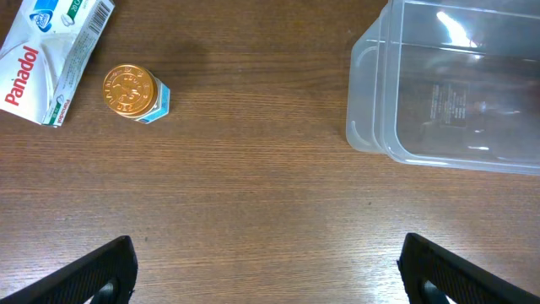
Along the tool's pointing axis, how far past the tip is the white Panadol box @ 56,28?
17.0 cm

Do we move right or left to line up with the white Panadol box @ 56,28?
Left

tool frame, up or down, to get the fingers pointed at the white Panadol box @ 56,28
Up

